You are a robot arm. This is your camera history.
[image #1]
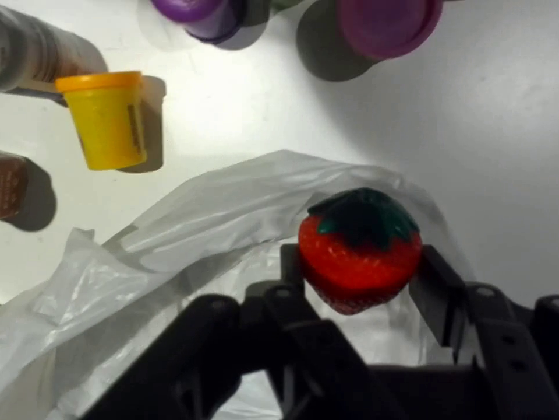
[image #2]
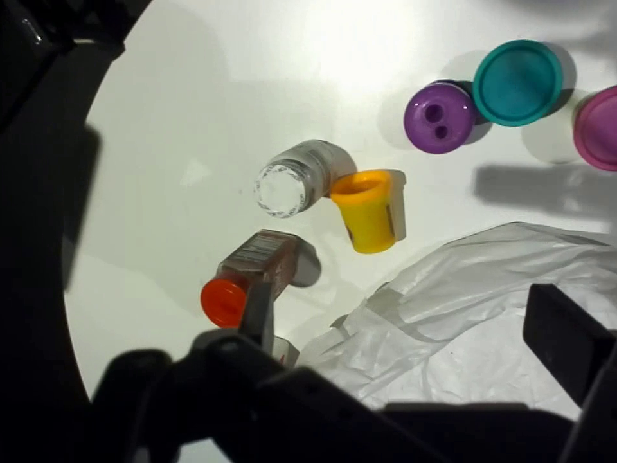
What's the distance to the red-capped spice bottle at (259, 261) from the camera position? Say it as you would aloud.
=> three hundred seventy-two millimetres
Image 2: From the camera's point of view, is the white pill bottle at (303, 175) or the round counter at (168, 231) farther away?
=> the round counter
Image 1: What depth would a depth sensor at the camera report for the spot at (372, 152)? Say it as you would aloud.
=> two hundred seventy-eight millimetres
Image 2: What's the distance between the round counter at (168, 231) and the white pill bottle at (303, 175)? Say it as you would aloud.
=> two hundred twenty-two millimetres
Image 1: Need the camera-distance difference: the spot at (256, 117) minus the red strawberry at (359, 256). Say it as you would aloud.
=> one hundred twenty-nine millimetres
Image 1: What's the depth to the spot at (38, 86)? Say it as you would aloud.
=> two hundred forty-seven millimetres
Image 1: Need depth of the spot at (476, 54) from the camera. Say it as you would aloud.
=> two hundred fifty-nine millimetres
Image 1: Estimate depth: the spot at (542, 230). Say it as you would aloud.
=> two hundred seventy-four millimetres
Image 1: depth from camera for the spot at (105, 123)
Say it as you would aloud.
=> two hundred fifty millimetres
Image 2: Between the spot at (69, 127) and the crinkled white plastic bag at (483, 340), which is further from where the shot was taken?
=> the spot at (69, 127)
